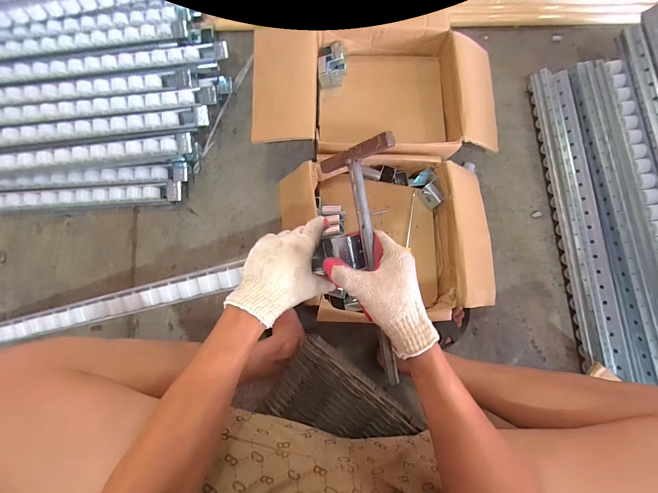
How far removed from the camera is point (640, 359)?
0.648 m

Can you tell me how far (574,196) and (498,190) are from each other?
0.571ft

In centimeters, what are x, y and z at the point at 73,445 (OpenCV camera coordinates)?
(-24.8, 19.3, 28.7)

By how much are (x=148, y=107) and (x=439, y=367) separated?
775 millimetres

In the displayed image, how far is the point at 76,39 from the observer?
69.2 centimetres

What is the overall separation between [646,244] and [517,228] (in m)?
0.251

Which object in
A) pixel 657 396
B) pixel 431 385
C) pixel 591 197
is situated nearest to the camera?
pixel 431 385

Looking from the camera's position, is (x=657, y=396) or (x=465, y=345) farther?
(x=465, y=345)

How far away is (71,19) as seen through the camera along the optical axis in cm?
69.9

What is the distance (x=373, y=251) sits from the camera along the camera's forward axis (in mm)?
361

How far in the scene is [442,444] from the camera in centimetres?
30.6

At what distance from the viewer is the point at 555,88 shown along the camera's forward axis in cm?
81.3

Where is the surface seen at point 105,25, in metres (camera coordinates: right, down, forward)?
(-0.533, -0.528, 0.704)

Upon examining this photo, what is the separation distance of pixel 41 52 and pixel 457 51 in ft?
3.167

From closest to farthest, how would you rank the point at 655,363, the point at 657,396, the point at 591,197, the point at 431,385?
1. the point at 431,385
2. the point at 657,396
3. the point at 655,363
4. the point at 591,197

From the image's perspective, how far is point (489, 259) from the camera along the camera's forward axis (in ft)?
2.111

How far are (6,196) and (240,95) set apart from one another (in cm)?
57.4

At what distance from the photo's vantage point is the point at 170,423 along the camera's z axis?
0.925ft

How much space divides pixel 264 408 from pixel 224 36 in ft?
3.048

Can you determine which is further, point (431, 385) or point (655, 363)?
point (655, 363)

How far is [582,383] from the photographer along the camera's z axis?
1.322ft

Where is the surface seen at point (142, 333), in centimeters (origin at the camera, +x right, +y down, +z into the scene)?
(-41.2, 19.4, 65.4)

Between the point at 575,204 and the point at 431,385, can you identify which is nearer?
the point at 431,385
